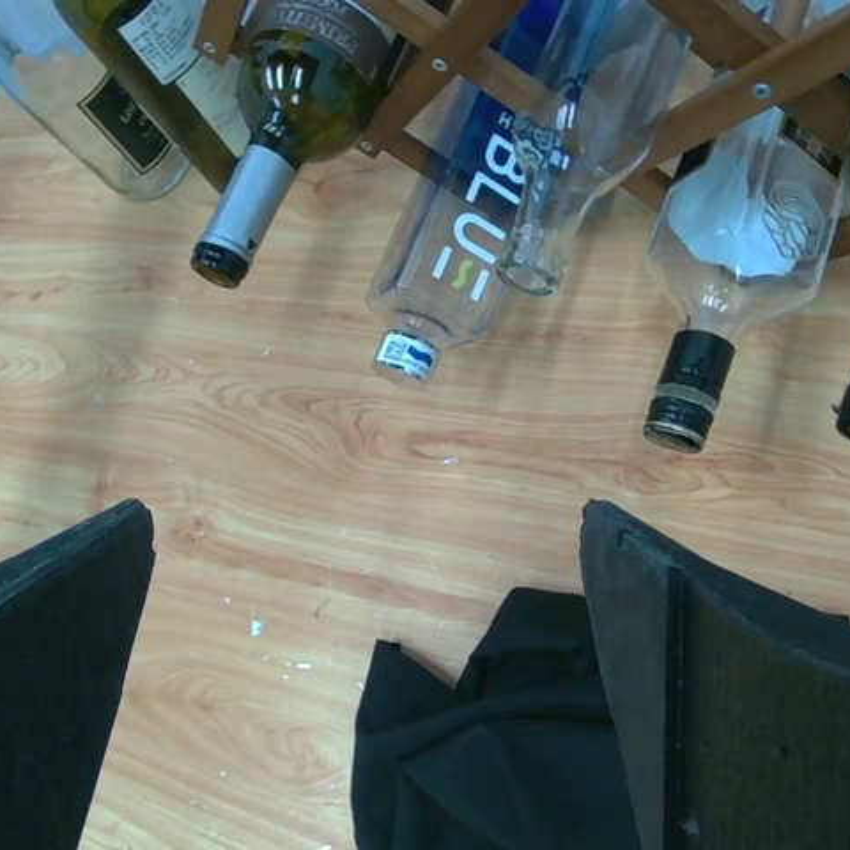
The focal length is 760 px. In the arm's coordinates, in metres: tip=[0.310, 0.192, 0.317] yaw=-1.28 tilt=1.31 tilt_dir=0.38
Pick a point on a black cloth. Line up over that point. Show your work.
Black cloth: pixel (487, 753)
Going straight down, the gripper lands at: (558, 667)
Offset right in the image ≈ -0.032 m
Offset up in the image ≈ -0.037 m
Image right, in the arm's axes = (cos(yaw), sin(yaw)) = (cos(-1.28), sin(-1.28)) = (0.287, -0.958)
Image up, in the arm's axes = (-sin(yaw), cos(yaw)) = (0.958, 0.287)
Move = offset right × image right + offset up × image up = -0.032 × (0.287, -0.958) + (-0.037) × (0.958, 0.287) = (-0.045, 0.020) m
Goal = tip + move = (0.310, 0.192) + (-0.045, 0.020) = (0.265, 0.212) m
Length of the move = √((-0.045)² + 0.020²) = 0.049 m
Lined up already (within 0.02 m)? 0.049 ≥ 0.02, so no
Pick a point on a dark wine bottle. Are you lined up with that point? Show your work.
Dark wine bottle: pixel (211, 124)
Going straight down, the gripper lands at: (558, 667)
Offset right in the image ≈ -0.195 m
Offset up in the image ≈ 0.357 m
Image right, in the arm's axes = (cos(yaw), sin(yaw)) = (cos(-1.28), sin(-1.28)) = (0.287, -0.958)
Image up, in the arm's axes = (-sin(yaw), cos(yaw)) = (0.958, 0.287)
Move = offset right × image right + offset up × image up = -0.195 × (0.287, -0.958) + 0.357 × (0.958, 0.287) = (0.286, 0.289) m
Goal = tip + move = (0.310, 0.192) + (0.286, 0.289) = (0.596, 0.481) m
Length of the move = √(0.286² + 0.289²) = 0.407 m
Lined up (within 0.02 m)? 0.407 ≥ 0.02, so no
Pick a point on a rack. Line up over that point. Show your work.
Rack: pixel (785, 69)
Going straight down, the gripper lands at: (558, 667)
Offset right in the image ≈ 0.127 m
Offset up in the image ≈ 0.203 m
Image right, in the arm's axes = (cos(yaw), sin(yaw)) = (cos(-1.28), sin(-1.28)) = (0.287, -0.958)
Image up, in the arm's axes = (-sin(yaw), cos(yaw)) = (0.958, 0.287)
Move = offset right × image right + offset up × image up = 0.127 × (0.287, -0.958) + 0.203 × (0.958, 0.287) = (0.231, -0.063) m
Goal = tip + move = (0.310, 0.192) + (0.231, -0.063) = (0.541, 0.129) m
Length of the move = √(0.231² + (-0.063)²) = 0.239 m
Lined up already (within 0.02 m)? 0.239 ≥ 0.02, so no
